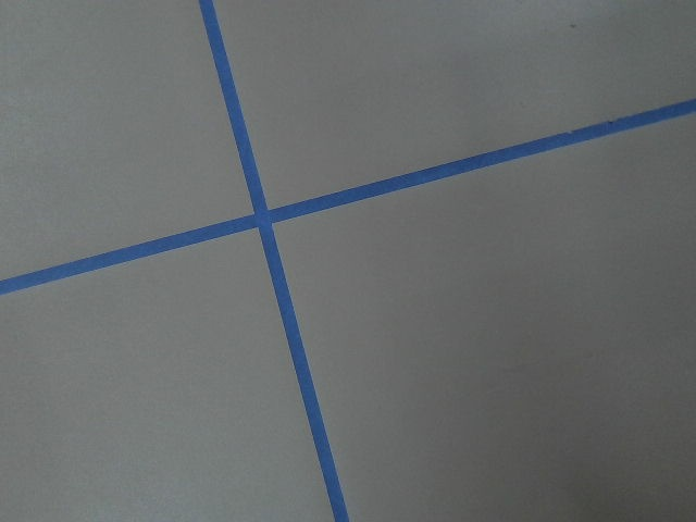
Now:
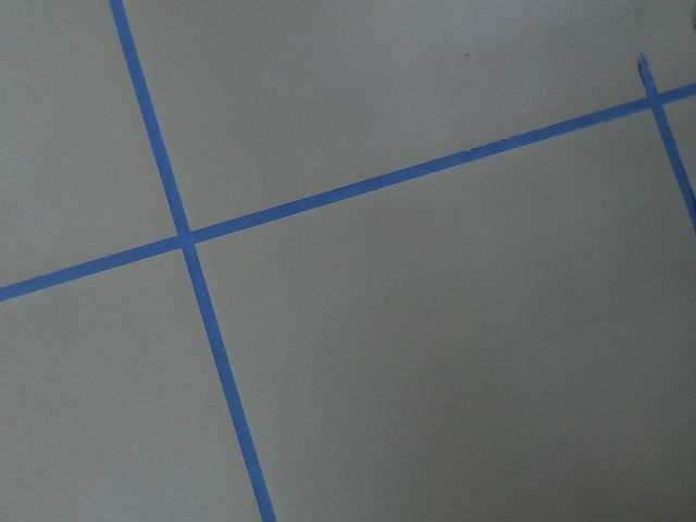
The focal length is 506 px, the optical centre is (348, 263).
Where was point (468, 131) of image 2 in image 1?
[570, 110]
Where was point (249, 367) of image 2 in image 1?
[324, 354]
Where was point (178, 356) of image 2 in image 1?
[252, 339]
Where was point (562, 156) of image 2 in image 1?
[674, 141]
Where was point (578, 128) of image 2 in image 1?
[693, 111]
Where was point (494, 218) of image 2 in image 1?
[594, 207]
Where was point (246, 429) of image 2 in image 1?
[319, 418]
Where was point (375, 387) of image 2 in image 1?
[456, 383]
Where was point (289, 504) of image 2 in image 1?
[361, 498]
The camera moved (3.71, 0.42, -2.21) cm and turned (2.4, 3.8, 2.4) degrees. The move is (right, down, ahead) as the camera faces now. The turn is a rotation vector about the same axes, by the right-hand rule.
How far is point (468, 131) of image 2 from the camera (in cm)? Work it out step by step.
In image 1: (570, 110)
Lens distortion: small
With the camera's turn undone = (570, 110) rotated by (-2.4, -3.8, -2.4) degrees = (523, 128)
Parallax in x = 523 - 468 = 55 px
Pixels from centre = 523 - 348 = 175 px
Depth = (focal length * move right - pixels from centre * move ahead) / parallax = (506 * 3.71 - 175 * (-2.21)) / 55 = (1877.26 - (-386.75)) / 55 = 2264.01 / 55 = 41.2 cm
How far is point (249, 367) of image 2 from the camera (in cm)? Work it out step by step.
In image 1: (324, 354)
Lens distortion: small
With the camera's turn undone = (324, 354) rotated by (-2.4, -3.8, -2.4) degrees = (294, 378)
Parallax in x = 294 - 249 = 45 px
Pixels from centre = 294 - 348 = -54 px
Depth = (focal length * move right - pixels from centre * move ahead) / parallax = (506 * 3.71 - (-54) * (-2.21)) / 45 = (1877.26 - 119.34) / 45 = 1757.92 / 45 = 39.1 cm
